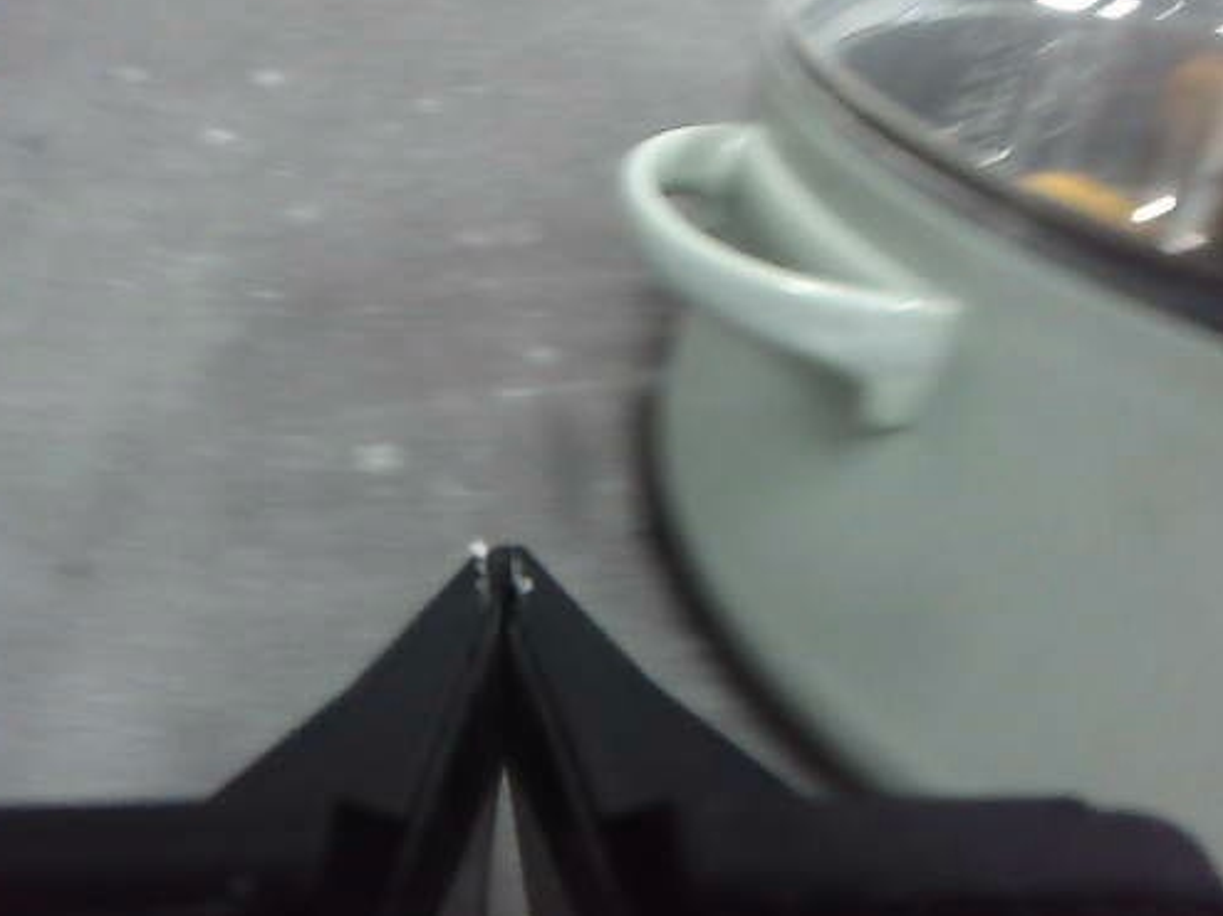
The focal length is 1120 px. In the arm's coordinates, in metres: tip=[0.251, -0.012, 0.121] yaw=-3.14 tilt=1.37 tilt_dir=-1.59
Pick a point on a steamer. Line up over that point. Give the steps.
Steamer: at (979, 481)
Spot straight below the gripper: below the image
Error right in the image ~ 0.080 m
Error up in the image ~ 0.047 m
Image right, in the arm's axes = (cos(yaw), sin(yaw)) = (cos(-3.14), sin(-3.14)) = (-1.000, -0.002)
Image up, in the arm's axes = (-sin(yaw), cos(yaw)) = (0.002, -1.000)
Move = error right * image right + error up * image up = 0.080 * (-1.000, -0.002) + 0.047 * (0.002, -1.000) = (-0.080, -0.047) m
Goal = tip + move = (0.251, -0.012) + (-0.080, -0.047) = (0.171, -0.059) m
Distance to move = sqrt((-0.080)**2 + (-0.047)**2) = 0.093 m
Already lined up (within 0.02 m)? 0.093 >= 0.02, so no
